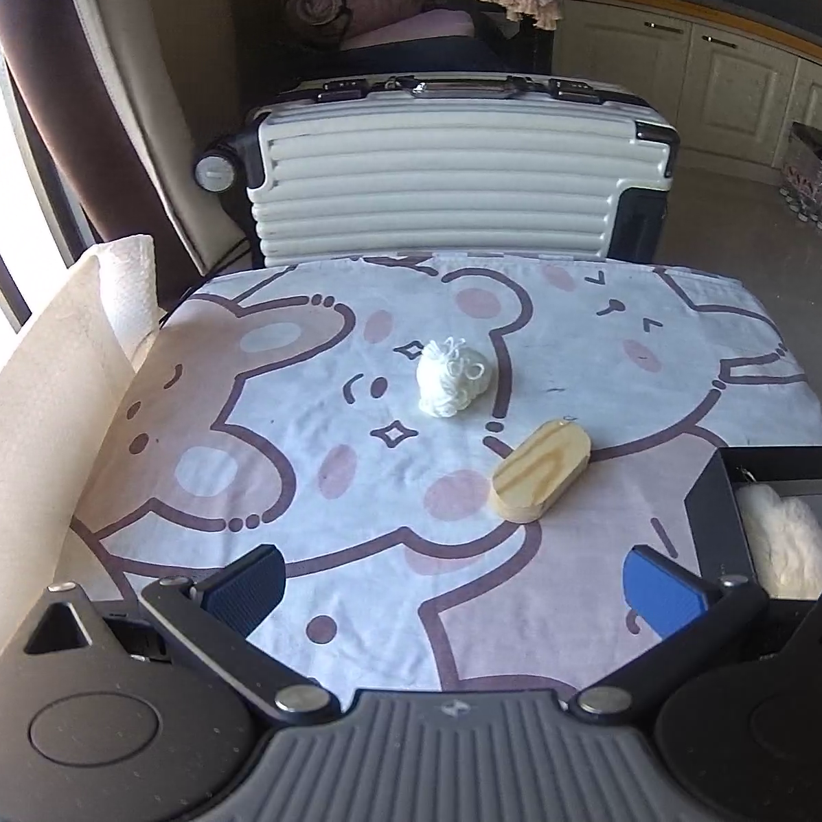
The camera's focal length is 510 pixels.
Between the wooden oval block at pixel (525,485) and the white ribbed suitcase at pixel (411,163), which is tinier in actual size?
wooden oval block

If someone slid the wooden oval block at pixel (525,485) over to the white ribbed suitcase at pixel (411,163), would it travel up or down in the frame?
up

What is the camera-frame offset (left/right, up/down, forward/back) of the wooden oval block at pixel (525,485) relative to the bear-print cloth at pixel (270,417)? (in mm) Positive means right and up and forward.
(211, -51, -70)

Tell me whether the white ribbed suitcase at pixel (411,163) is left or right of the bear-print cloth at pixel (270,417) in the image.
right

